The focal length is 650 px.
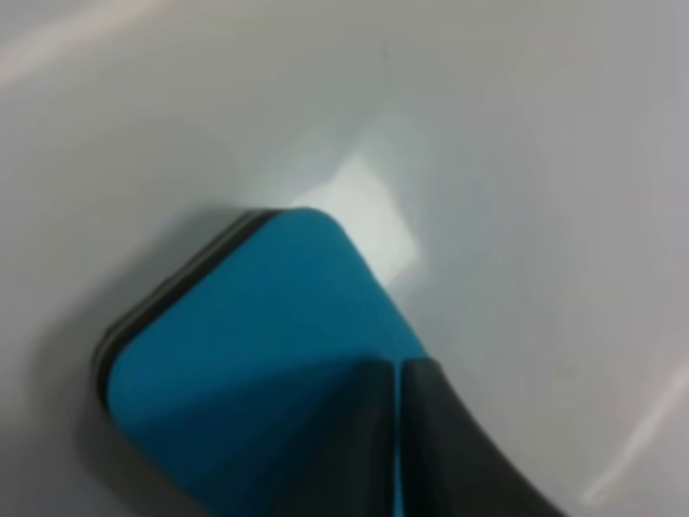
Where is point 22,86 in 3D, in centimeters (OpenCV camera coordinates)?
(-6.2, -3.3, 12.4)

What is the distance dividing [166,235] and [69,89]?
34 millimetres

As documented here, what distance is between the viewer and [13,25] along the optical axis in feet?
0.40

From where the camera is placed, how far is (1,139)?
0.400 feet

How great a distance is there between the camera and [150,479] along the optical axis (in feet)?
0.45

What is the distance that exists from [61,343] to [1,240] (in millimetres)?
22

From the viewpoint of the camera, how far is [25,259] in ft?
0.41

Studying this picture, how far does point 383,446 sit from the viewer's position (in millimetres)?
96

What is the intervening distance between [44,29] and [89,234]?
40mm

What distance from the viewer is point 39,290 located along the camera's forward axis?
0.12 metres

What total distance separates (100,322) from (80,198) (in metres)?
0.03

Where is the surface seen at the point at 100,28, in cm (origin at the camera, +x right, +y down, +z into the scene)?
(-5.0, -4.7, 13.1)

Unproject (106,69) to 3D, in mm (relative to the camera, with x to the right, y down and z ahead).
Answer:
(-49, -39, 132)

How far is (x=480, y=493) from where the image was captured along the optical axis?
7.8 cm

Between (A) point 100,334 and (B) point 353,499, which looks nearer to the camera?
(B) point 353,499

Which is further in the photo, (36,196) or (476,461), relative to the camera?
(36,196)

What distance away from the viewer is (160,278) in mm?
138

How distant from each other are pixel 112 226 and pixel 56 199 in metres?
0.01

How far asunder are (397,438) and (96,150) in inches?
3.19

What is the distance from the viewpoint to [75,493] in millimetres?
129
